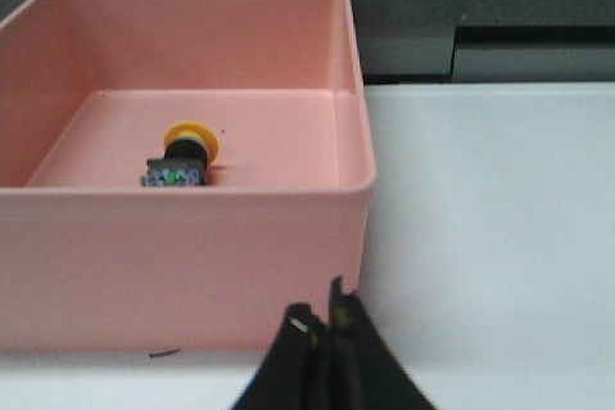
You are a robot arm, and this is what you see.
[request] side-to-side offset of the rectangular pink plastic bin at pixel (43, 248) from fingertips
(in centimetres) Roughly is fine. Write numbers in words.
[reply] twelve centimetres to the left
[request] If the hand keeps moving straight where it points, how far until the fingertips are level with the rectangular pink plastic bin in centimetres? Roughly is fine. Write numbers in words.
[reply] fifteen centimetres
